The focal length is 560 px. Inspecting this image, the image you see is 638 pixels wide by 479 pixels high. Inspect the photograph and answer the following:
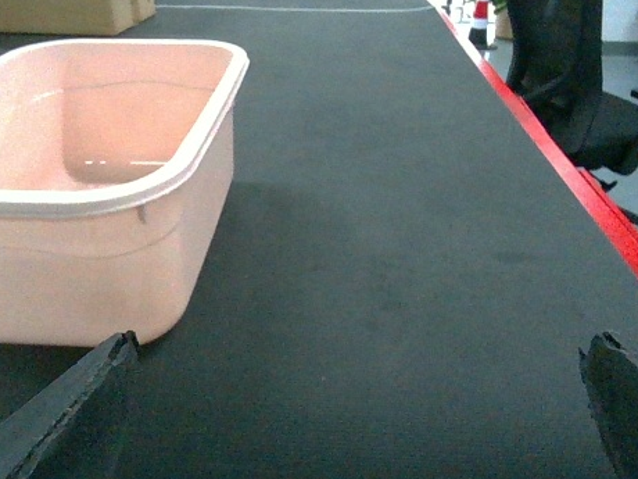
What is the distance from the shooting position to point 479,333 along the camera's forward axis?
1.409 feet

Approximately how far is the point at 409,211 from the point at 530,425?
10.51 inches

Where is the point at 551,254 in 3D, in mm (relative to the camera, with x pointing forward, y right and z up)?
(521, 215, -14)

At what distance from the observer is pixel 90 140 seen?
1.950 feet

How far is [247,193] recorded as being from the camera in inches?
23.91

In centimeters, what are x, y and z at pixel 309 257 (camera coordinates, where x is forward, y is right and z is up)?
(50.8, -0.9, -1.7)

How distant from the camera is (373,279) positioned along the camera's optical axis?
18.98 inches

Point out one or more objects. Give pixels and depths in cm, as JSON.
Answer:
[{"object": "black office chair", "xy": [576, 45], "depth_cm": 151.6}, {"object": "box", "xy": [64, 254], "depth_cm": 33.1}]

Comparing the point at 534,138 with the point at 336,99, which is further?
the point at 336,99

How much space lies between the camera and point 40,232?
32.0 centimetres

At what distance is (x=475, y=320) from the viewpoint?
443 millimetres

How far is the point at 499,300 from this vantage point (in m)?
0.464

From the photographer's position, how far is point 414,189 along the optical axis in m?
0.627

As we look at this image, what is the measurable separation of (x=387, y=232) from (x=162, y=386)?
0.262m

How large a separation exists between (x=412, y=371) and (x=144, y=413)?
0.184 m

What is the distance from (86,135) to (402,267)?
0.365 metres

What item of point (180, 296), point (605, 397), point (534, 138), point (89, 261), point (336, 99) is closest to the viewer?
point (605, 397)

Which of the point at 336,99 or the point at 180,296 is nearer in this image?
the point at 180,296
